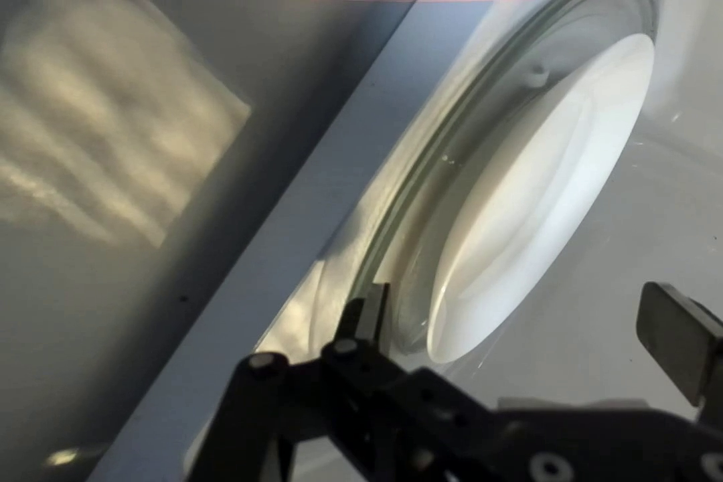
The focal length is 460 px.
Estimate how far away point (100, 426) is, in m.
0.173
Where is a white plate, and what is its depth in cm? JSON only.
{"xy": [543, 179], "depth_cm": 27.2}
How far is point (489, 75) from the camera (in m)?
0.162
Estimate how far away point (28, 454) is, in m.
0.156
